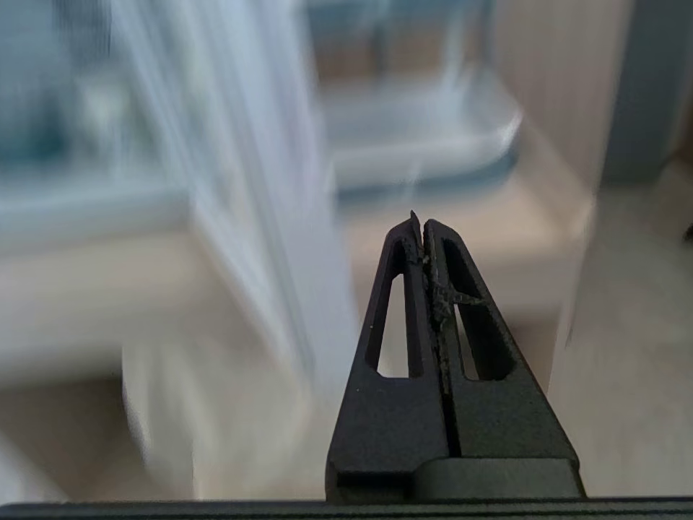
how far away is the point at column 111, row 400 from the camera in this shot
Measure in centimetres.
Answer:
~97.0cm
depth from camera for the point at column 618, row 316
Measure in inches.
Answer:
~55.5in
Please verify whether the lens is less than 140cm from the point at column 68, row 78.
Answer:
Yes
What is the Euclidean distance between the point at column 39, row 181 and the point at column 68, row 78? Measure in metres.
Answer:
~0.148m
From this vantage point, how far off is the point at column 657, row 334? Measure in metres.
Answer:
~1.337m
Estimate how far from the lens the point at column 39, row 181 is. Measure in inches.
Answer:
~26.4in
